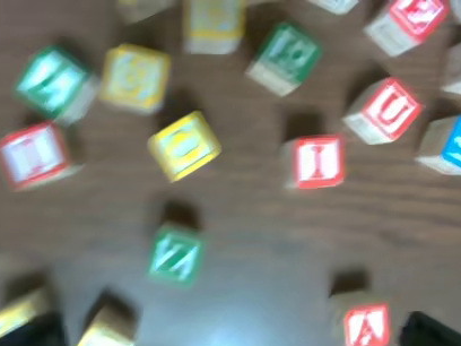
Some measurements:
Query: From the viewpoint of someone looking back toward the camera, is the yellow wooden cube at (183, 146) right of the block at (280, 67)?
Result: Yes.
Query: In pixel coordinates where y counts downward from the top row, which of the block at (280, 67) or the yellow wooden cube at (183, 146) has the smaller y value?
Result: The block.
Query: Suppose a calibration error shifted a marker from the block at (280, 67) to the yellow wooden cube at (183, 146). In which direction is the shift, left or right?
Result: Left.
